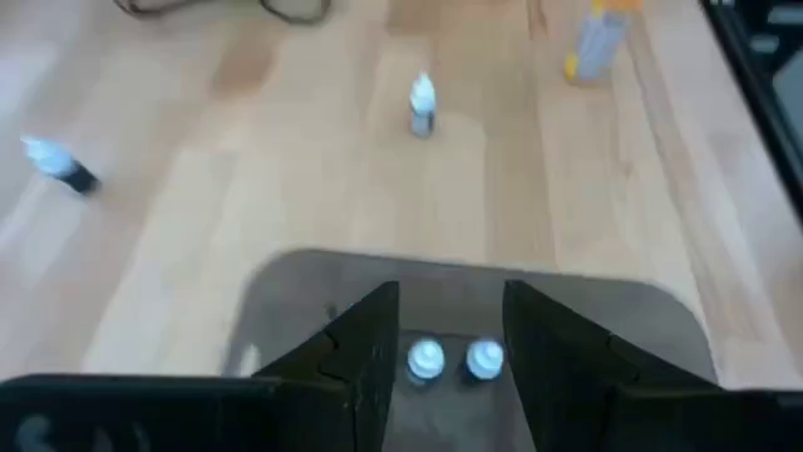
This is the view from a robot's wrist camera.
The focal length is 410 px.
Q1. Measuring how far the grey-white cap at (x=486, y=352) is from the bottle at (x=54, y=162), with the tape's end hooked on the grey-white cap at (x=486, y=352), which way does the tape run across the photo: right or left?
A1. left

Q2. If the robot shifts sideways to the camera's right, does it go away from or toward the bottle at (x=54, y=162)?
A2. away from

